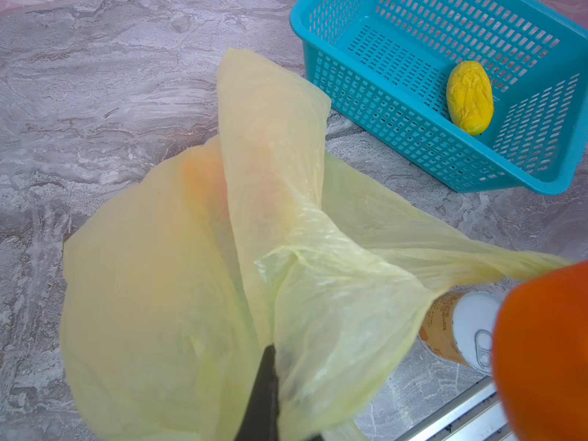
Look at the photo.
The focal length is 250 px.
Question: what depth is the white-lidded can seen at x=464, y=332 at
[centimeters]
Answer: 26.5 cm

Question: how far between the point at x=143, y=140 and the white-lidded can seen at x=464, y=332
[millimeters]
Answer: 439 mm

